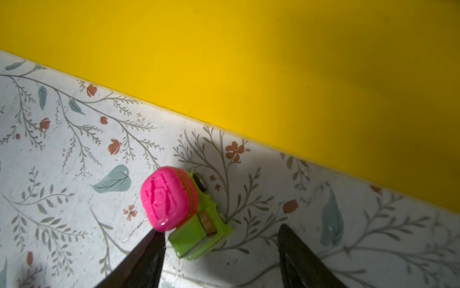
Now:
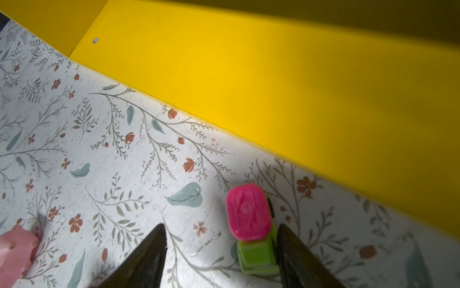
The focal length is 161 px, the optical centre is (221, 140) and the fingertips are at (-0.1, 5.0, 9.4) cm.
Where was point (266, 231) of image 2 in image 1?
[187, 210]
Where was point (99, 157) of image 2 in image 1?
[10, 152]
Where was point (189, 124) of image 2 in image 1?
[111, 100]
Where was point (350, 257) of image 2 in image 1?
[275, 214]
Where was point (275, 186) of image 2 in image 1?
[204, 156]
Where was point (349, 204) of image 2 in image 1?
[274, 163]
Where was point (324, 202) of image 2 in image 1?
[252, 165]
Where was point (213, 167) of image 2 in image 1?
[141, 145]
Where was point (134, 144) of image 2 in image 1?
[51, 131]
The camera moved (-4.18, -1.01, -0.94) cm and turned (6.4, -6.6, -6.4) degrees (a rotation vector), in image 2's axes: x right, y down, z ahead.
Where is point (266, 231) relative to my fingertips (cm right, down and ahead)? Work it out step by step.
Match in image 1: (187, 210)
Lens distortion: small
Corrected for the turn = (187, 210) rotated by (-6.4, 6.6, 6.4) degrees = (196, 227)
Disparity in x = 196 - 266 = -70 px
Pixels from centre = 196 - 221 = -25 px
Depth = (focal length * move right - pixels from centre * move ahead) / disparity = (161 * (-4.18) - (-25) * (-0.94)) / (-70) = (-672.98 - 23.5) / (-70) = -696.48 / (-70) = 9.9 cm
Right of the camera ≈ 2.7 cm
Down from the camera ≈ 5.2 cm
From the fingertips = (right, down, depth) - fingertips = (2.7, 5.2, 9.9) - (-0.1, 5.0, 9.4) = (2.8, 0.2, 0.5) cm
Would closing now pinch that exact spot? maybe
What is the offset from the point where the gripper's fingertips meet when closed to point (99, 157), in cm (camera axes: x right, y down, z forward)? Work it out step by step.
Match in image 1: (10, 152)
Lens distortion: small
Corrected for the turn = (10, 152) rotated by (-6.4, 6.6, 6.4) degrees = (52, 148)
Disparity in x = 52 - 99 = -47 px
Pixels from centre = 52 - 221 = -169 px
Depth = (focal length * move right - pixels from centre * move ahead) / disparity = (161 * (-4.18) - (-169) * (-0.94)) / (-47) = (-672.98 - 158.86) / (-47) = -831.84 / (-47) = 17.7 cm
Right of the camera = (x - centre x) * depth / focal length = (99 - 221) * 17.7 / 161 = -13.4 cm
Down from the camera = (y - centre y) * depth / focal length = (157 - 140) * 17.7 / 161 = 1.9 cm
From the fingertips = (right, down, depth) - fingertips = (-13.4, 1.9, 17.7) - (-0.1, 5.0, 9.4) = (-13.3, -3.1, 8.3) cm
Would closing now pinch that exact spot? no
